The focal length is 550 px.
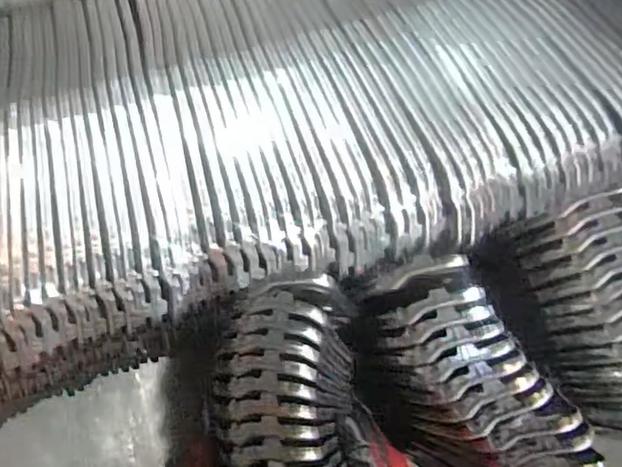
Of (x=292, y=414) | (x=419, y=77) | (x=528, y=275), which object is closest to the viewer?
(x=292, y=414)

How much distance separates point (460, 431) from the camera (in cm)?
46.4

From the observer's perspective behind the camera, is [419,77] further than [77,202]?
Yes

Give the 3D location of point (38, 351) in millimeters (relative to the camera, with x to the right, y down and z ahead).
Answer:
(-235, 101, 446)

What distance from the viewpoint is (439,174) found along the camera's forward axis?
21.52 inches

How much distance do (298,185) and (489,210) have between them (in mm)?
186

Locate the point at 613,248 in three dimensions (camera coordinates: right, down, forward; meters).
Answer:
(0.237, 0.009, 0.495)

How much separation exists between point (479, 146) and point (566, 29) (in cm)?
20.8

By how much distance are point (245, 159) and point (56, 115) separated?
20.5cm

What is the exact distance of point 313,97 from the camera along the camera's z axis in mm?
575

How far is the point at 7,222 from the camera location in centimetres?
46.5

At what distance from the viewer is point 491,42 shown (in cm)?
63.7

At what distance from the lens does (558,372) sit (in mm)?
536

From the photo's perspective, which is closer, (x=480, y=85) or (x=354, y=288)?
(x=354, y=288)

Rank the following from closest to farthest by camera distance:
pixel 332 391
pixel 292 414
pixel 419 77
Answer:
pixel 292 414 → pixel 332 391 → pixel 419 77

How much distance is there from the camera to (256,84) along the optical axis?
0.58 metres

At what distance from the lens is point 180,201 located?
495mm

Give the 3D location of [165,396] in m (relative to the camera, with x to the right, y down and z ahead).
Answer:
(-0.214, 0.232, 0.783)

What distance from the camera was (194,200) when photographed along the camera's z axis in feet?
1.63

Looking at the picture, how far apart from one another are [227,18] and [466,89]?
0.923 ft

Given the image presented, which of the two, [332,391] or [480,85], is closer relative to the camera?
[332,391]

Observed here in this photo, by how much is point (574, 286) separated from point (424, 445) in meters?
0.19

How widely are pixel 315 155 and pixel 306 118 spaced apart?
4.7 cm
